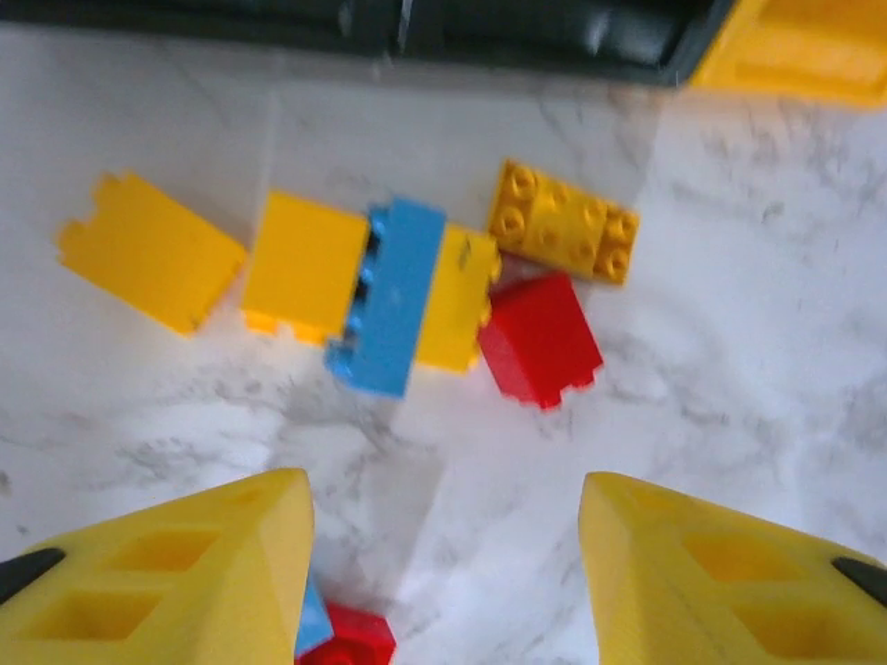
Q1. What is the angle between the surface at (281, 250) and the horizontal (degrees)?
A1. 1

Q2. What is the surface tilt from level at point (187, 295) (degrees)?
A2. 1

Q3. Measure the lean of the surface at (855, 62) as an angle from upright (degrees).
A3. 42

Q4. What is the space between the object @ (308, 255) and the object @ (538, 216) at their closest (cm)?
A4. 4.9

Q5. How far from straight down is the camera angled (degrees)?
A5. 19

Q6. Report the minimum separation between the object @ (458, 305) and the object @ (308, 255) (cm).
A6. 2.4

